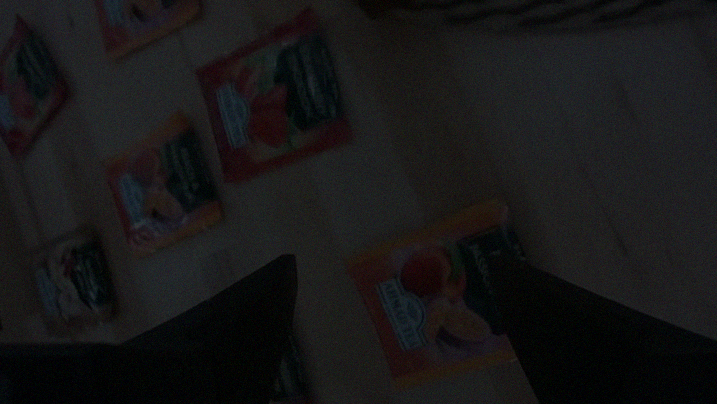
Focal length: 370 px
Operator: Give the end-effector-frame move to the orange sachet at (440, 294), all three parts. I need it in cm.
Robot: 2.5 centimetres right, 3.6 centimetres down, 3.8 centimetres forward
